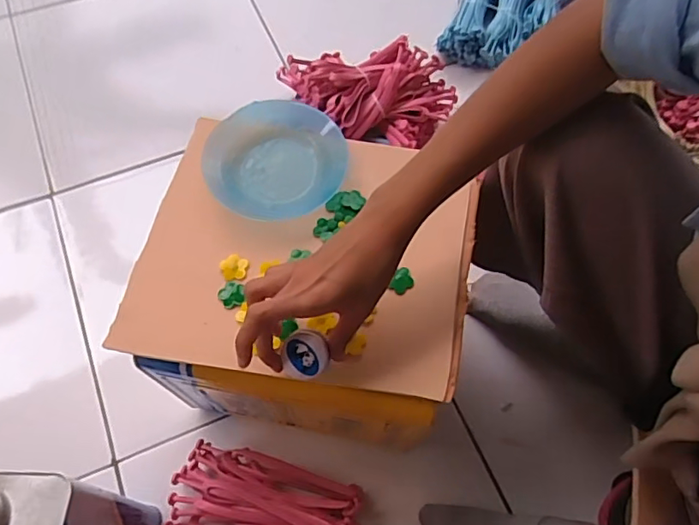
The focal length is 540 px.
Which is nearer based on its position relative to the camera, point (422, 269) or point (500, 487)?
point (422, 269)

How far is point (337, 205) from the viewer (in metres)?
0.487

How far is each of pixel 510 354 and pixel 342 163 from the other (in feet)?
1.144

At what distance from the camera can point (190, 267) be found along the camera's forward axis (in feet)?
1.549

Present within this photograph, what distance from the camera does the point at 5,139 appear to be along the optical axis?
113.6 centimetres

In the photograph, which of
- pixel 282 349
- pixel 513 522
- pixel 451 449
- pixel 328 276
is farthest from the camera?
pixel 451 449

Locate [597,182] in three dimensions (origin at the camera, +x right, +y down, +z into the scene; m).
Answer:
(0.173, -0.056, 0.376)

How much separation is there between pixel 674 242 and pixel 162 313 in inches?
15.95

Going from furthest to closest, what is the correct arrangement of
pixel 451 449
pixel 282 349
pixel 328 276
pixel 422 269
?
pixel 451 449 → pixel 422 269 → pixel 282 349 → pixel 328 276

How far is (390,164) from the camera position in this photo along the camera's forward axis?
0.508m

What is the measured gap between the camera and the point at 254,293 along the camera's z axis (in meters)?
0.396

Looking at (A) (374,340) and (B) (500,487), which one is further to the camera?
(B) (500,487)

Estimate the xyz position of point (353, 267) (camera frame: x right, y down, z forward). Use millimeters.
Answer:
(3, 4, 373)

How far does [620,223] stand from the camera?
1.284ft

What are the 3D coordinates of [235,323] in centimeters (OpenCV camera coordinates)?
(-9.3, 5.0, 44.4)

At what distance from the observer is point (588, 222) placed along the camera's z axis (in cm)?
39.0

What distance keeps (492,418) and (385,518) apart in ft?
0.561

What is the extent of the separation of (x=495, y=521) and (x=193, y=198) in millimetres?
460

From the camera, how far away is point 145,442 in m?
0.640

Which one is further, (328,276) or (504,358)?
(504,358)

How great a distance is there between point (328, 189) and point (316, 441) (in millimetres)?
314

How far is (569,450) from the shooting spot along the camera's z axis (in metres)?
0.626

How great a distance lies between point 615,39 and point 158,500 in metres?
0.620
